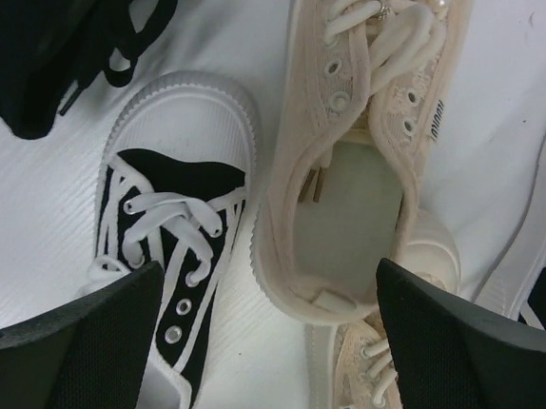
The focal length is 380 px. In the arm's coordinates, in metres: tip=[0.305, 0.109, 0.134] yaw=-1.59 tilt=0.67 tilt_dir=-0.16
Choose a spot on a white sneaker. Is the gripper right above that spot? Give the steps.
White sneaker: at (175, 174)
Spot straight below the gripper: (263, 256)
Gap right in the picture ≈ -0.043 m
Gap up in the picture ≈ 0.032 m
Picture right, in the arm's axes = (cos(yaw), sin(yaw)) = (cos(-1.59), sin(-1.59)) = (-0.019, -1.000)
Picture up, in the arm's axes = (-sin(yaw), cos(yaw)) = (1.000, -0.019)
Move = gap right * picture right + gap up * picture up = -0.043 * (-0.019, -1.000) + 0.032 * (1.000, -0.019) = (0.033, 0.042) m
New position = tip + move = (0.305, 0.109) + (0.033, 0.042) = (0.338, 0.151) m
Length of the move = sqrt(0.033^2 + 0.042^2) = 0.053 m
Lined up (within 0.02 m)? 0.053 >= 0.02, so no
